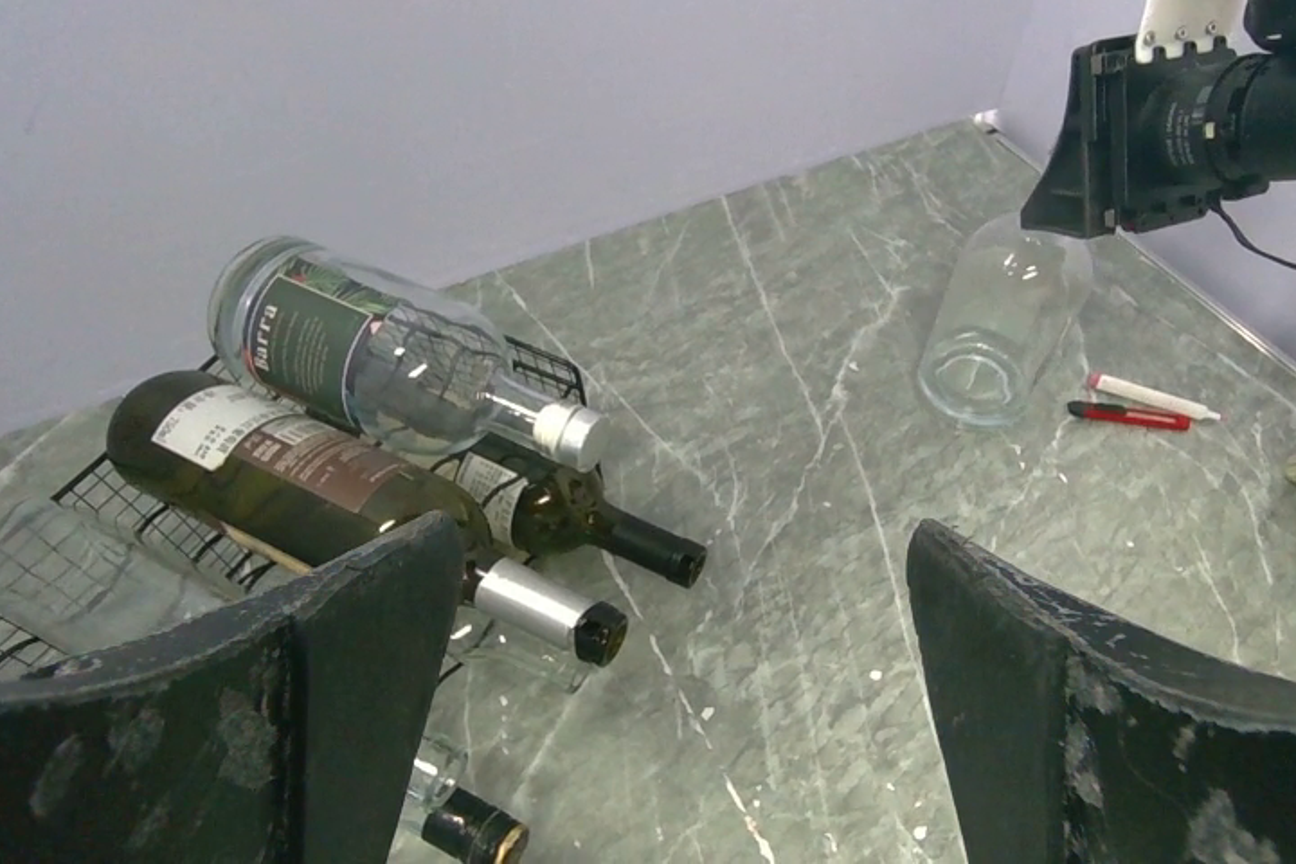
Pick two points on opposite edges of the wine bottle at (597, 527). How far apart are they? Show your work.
Physical size: about 16.9 cm
Opposite edges: (453, 472), (702, 567)
Size in pixels = sqrt((702 - 453)^2 + (567 - 472)^2) = 267 px
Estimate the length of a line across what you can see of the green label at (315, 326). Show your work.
Physical size: about 7.4 cm
Opposite edges: (292, 396), (335, 270)
Size in pixels = sqrt((335 - 292)^2 + (396 - 270)^2) = 133 px
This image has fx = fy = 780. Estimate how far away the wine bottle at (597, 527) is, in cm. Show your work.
Depth = focal length * physical size / size in pixels = 780 * 16.9 / 267 = 49.4 cm
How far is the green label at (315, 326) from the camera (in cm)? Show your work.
Depth = focal length * physical size / size in pixels = 780 * 7.4 / 133 = 43.4 cm
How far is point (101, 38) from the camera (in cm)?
46.5
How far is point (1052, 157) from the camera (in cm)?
45.7
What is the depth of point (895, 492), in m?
0.591
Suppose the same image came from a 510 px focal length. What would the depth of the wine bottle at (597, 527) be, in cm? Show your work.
Depth = focal length * physical size / size in pixels = 510 * 16.9 / 267 = 32.3 cm
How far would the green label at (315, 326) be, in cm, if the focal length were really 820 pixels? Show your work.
Depth = focal length * physical size / size in pixels = 820 * 7.4 / 133 = 45.6 cm
